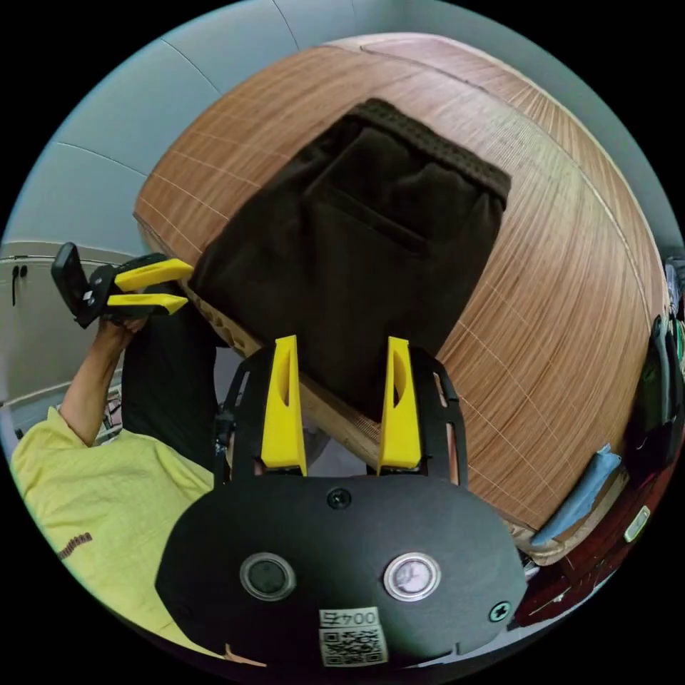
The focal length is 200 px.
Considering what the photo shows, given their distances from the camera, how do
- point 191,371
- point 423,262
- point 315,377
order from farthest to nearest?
point 191,371 → point 315,377 → point 423,262

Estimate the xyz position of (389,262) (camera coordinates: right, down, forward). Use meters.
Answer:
(0.043, -0.081, 0.176)

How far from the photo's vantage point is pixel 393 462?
6.0cm

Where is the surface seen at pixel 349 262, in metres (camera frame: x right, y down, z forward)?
(0.006, -0.082, 0.183)

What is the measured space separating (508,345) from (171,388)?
0.53 meters

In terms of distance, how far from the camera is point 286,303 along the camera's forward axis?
0.648 ft

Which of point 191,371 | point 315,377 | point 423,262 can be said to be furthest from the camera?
point 191,371

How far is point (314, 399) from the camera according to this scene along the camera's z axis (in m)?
0.26

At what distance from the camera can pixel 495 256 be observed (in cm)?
19.9

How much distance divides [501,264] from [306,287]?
0.25 m

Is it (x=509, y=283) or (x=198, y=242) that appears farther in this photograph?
(x=198, y=242)

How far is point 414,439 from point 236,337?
280 millimetres

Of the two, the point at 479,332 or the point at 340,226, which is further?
the point at 479,332

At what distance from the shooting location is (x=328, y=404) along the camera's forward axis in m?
0.25

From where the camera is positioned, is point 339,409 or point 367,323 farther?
point 339,409

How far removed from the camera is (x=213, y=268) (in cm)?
19.6

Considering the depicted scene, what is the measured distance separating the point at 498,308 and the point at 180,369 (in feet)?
1.69

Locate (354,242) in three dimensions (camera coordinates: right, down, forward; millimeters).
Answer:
(10, -101, 178)

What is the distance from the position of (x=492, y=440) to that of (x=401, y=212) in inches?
12.64

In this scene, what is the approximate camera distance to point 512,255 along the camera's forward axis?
0.636 feet

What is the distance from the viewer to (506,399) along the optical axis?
217 millimetres

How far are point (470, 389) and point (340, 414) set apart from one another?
6.81 inches

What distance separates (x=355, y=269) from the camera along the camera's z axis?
0.18 m
